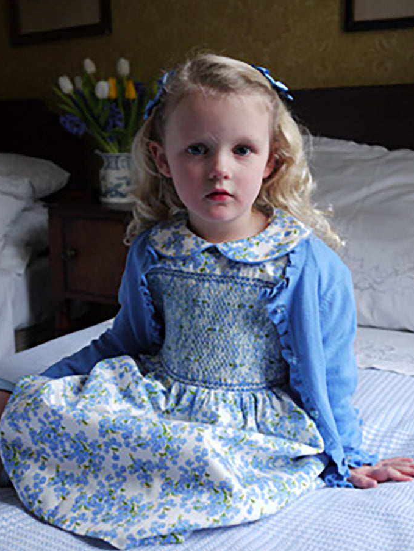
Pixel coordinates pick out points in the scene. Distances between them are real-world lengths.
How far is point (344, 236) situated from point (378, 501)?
0.88m

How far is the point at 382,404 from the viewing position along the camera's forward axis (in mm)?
1233

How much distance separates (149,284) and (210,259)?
13cm

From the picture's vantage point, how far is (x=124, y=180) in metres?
2.40

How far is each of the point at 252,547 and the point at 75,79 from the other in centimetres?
192

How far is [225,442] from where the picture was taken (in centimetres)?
92

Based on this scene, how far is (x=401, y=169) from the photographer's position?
1770mm

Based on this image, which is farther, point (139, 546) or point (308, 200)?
point (308, 200)

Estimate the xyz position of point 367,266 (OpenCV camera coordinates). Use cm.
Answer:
(39, -2, 161)

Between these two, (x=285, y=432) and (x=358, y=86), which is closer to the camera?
(x=285, y=432)

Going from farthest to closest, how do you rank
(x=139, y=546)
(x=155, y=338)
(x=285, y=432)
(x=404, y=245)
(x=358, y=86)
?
1. (x=358, y=86)
2. (x=404, y=245)
3. (x=155, y=338)
4. (x=285, y=432)
5. (x=139, y=546)

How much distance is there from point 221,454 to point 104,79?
2.19 m

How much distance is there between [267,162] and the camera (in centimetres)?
109

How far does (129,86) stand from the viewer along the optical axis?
7.48 feet

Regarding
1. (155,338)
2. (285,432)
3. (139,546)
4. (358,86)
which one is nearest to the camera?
(139,546)

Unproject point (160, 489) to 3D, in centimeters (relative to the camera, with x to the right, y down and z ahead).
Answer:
(-6, 28, 86)

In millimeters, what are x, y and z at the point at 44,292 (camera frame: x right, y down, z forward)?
(-625, 66, 2552)

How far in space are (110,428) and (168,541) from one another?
0.17m

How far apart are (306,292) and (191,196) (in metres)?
0.22

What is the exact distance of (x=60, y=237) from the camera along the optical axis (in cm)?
237

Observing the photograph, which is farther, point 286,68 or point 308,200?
point 286,68

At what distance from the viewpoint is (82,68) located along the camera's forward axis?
2.81 m

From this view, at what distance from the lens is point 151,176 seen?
3.84 ft
